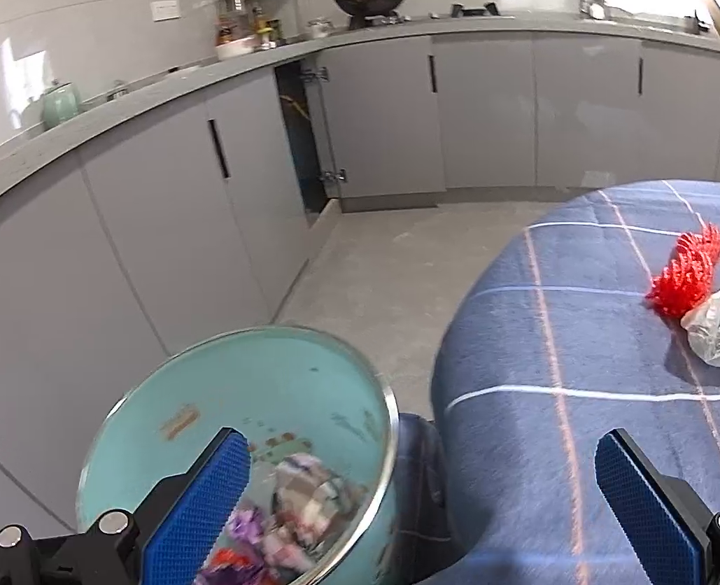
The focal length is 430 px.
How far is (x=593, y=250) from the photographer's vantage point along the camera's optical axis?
0.298 m

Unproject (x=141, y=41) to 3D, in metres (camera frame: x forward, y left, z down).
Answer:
(1.274, 0.853, -0.935)

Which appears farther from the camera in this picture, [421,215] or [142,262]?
[421,215]

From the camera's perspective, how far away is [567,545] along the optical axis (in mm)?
128

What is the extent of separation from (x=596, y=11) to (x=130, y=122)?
80.18 inches

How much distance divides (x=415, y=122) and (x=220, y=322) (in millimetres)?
1108

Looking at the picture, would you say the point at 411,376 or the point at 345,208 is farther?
the point at 345,208

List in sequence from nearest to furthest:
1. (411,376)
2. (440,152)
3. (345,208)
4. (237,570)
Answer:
1. (237,570)
2. (411,376)
3. (440,152)
4. (345,208)

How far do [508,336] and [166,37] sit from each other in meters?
1.809

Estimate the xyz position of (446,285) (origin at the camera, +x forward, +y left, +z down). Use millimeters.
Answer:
(1354, -274, -22)

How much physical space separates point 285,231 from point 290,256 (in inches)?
3.20

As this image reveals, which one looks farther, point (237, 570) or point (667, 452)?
point (237, 570)

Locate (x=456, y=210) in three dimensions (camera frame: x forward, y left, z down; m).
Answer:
(1.750, -0.396, -0.342)

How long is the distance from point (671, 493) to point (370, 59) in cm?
170.9

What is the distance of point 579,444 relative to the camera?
166 millimetres

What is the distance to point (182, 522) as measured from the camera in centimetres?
7.5

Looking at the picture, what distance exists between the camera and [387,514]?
226 millimetres

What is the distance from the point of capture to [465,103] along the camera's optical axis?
152.5 cm

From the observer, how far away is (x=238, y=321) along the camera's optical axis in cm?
106.0

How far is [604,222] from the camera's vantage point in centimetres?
32.8

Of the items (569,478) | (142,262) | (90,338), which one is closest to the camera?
(569,478)

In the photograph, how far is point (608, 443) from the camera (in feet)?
0.303

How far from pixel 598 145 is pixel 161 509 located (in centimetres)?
182.8
